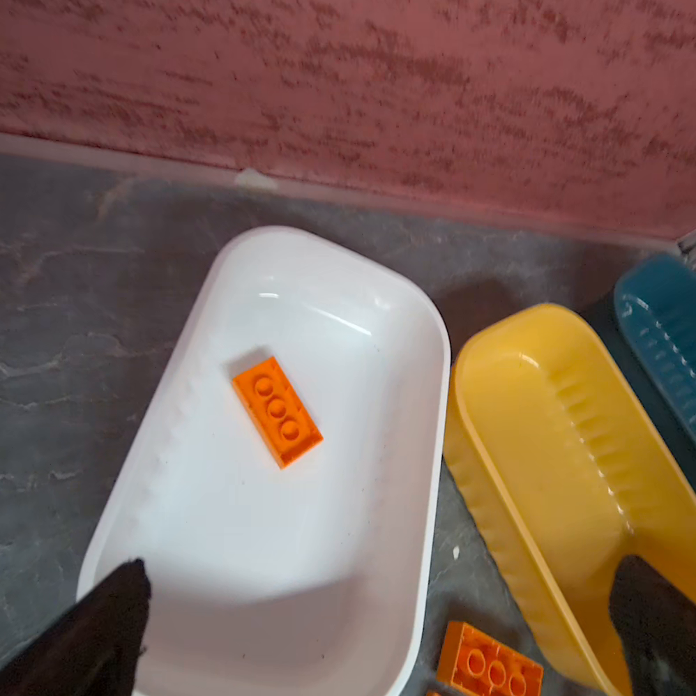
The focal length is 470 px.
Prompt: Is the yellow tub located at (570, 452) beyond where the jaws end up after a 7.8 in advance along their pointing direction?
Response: yes

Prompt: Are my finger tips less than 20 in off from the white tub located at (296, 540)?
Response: yes

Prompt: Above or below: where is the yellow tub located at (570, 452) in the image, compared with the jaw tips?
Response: The yellow tub located at (570, 452) appears above the jaw tips in the image.

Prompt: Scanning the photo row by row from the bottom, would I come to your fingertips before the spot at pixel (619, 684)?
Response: No.

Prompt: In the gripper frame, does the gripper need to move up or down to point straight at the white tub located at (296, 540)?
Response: You'd move down.

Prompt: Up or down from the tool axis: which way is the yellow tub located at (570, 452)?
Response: Move the gripper down.

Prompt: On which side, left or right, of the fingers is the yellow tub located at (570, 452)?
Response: My answer: right.

